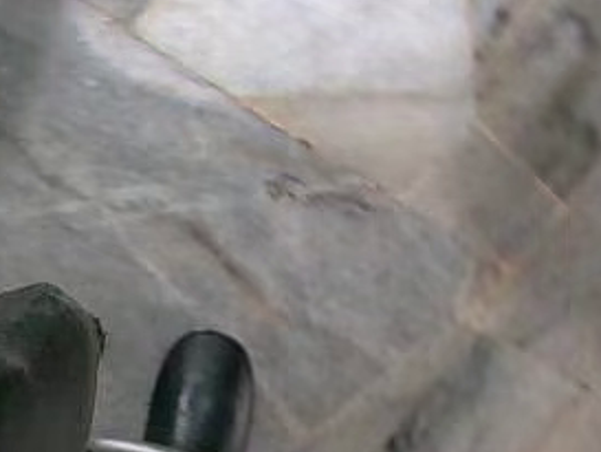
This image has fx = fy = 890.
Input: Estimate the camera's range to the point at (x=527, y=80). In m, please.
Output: Roughly 0.647 m from the viewpoint.
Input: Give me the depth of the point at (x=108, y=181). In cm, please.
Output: Around 63.0 cm.
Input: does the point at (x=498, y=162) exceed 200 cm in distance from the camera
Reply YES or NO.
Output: NO
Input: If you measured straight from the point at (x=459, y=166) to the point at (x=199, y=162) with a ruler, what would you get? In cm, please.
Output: Just about 18.4 cm.
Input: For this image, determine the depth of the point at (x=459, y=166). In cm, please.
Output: 64.3 cm from the camera.
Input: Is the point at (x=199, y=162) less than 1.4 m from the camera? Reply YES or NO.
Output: YES
